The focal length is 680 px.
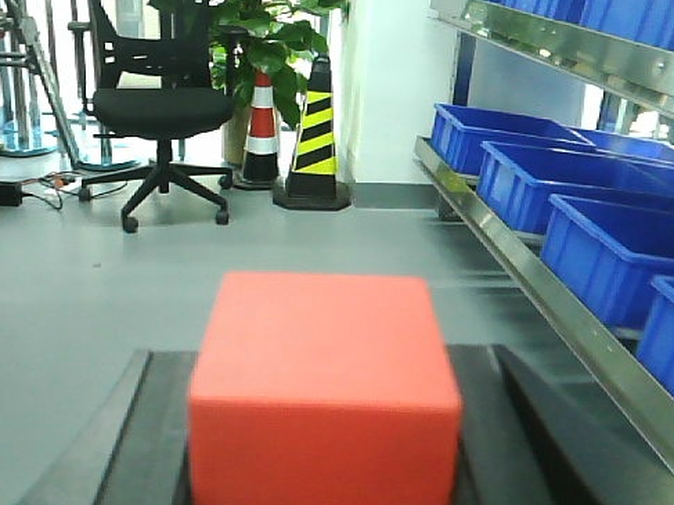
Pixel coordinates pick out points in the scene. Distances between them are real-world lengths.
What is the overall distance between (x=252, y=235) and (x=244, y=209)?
0.875 ft

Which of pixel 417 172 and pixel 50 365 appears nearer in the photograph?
pixel 50 365

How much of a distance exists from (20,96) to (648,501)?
3.581 meters

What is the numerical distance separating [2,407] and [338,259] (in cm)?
117.8

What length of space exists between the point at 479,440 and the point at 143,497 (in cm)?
4.0

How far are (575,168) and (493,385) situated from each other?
82.97 inches

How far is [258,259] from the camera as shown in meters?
2.380

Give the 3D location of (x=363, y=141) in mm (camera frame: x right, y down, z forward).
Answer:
(108, -453, 2772)

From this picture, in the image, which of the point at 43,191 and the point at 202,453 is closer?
the point at 202,453

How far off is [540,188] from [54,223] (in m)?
1.775

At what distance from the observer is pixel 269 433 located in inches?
3.13

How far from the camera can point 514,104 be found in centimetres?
273.3

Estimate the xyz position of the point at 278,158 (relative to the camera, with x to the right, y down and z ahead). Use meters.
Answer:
(-0.287, -0.467, 3.351)

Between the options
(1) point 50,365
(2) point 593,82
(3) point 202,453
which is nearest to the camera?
(3) point 202,453

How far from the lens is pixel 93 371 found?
5.756 feet

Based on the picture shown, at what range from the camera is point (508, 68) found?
2.672m

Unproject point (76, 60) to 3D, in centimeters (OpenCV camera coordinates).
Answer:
(-107.1, -79.4, 274.9)

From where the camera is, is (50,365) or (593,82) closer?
(593,82)

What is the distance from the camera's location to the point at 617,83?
1.354m

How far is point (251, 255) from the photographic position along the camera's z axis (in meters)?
2.411

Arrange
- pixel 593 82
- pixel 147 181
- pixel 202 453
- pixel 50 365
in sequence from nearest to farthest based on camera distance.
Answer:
pixel 202 453 < pixel 593 82 < pixel 50 365 < pixel 147 181

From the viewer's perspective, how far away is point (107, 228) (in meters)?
2.545

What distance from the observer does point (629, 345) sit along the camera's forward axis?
1.352m
